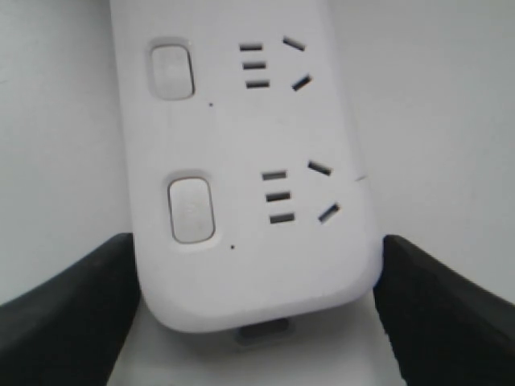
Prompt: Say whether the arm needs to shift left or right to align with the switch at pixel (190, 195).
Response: left

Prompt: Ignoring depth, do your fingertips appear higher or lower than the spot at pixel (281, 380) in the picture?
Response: higher

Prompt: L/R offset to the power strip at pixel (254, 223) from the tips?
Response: left by 0.2 centimeters

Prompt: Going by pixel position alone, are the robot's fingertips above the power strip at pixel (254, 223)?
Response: no

